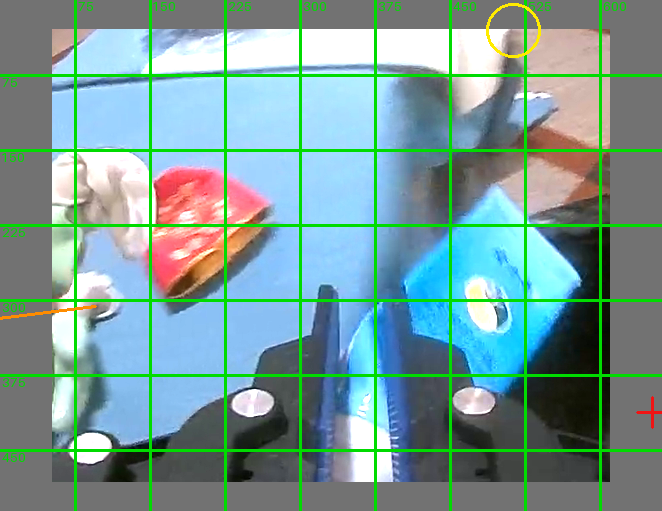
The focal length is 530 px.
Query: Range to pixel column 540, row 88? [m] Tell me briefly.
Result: Pixel column 540, row 88 sits about 1.319 m away.
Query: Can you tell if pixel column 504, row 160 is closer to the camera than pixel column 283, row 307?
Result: no
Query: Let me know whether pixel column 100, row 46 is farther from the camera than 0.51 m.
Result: yes
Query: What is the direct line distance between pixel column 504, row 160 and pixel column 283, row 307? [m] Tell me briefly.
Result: Estimated: 0.944 m.
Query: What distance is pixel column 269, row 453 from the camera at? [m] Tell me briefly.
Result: It's about 0.080 m away.
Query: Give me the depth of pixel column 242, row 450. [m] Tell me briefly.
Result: That's 0.078 m.
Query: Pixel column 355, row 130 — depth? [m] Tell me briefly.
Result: Roughly 0.458 m.
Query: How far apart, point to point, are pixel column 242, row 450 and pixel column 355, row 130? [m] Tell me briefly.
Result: I'd say 0.407 m.
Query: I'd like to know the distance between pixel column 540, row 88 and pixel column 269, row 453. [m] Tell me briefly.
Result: My estimate is 1.450 m.
